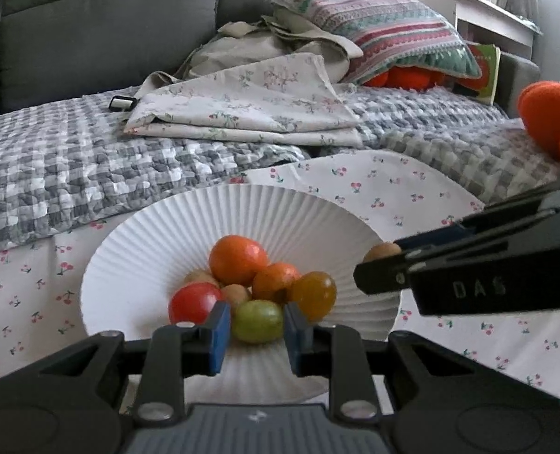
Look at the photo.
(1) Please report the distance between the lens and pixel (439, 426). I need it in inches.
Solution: 2.0 inches, roughly.
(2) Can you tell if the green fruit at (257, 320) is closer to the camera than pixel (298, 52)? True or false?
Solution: true
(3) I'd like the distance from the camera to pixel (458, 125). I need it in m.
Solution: Roughly 0.567 meters.
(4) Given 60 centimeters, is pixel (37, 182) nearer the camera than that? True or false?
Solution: true
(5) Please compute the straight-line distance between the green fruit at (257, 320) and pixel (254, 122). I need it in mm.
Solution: That's roughly 289 millimeters.
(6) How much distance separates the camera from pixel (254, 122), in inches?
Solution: The depth is 16.4 inches.
